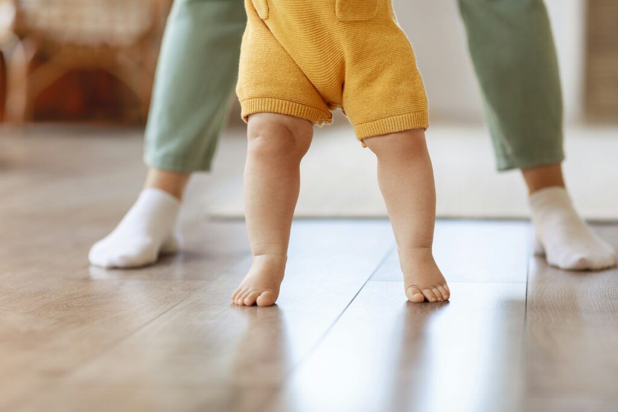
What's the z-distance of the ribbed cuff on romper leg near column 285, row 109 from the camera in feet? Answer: About 5.0 ft
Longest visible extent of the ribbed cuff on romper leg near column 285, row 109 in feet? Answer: About 0.4 ft
